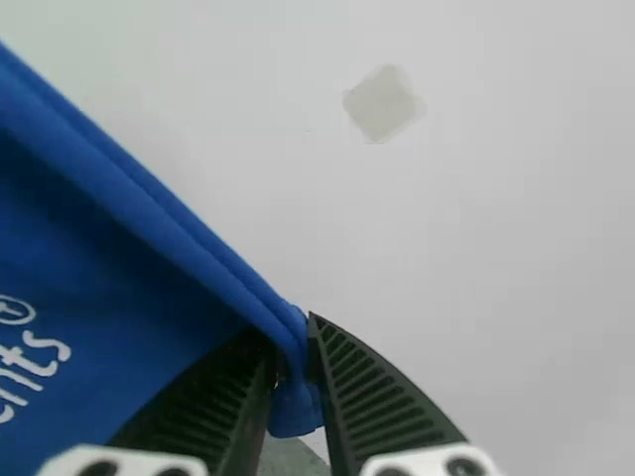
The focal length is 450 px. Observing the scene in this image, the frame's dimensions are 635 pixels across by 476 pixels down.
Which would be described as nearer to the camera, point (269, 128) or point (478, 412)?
point (269, 128)

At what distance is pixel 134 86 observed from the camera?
0.412 meters

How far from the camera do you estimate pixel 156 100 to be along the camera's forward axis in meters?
0.417

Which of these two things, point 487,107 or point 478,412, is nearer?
point 487,107

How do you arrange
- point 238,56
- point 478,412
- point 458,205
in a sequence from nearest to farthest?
point 238,56, point 458,205, point 478,412

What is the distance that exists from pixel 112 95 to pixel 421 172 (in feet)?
0.986

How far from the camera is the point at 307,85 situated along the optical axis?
428 mm

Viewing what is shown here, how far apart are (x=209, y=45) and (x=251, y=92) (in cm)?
5.4

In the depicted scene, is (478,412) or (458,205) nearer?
(458,205)

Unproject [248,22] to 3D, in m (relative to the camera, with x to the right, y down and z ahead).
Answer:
(-0.072, -0.197, 0.409)

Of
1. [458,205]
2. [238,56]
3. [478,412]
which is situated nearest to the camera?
[238,56]

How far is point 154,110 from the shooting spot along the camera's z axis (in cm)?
41.9

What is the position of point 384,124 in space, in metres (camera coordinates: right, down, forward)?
(0.056, -0.112, 0.441)

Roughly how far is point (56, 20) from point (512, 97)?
0.428 metres

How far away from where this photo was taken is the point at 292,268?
45.9cm

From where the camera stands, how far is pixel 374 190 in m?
0.451

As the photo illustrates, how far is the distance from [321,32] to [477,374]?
0.396 meters

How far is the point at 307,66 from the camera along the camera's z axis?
0.425 m

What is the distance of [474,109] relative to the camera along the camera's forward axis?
44.3 cm

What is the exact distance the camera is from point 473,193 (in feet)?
1.507

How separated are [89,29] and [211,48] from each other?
0.348ft

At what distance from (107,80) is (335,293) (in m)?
0.295

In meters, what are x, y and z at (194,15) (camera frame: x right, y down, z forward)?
(-0.119, -0.200, 0.403)
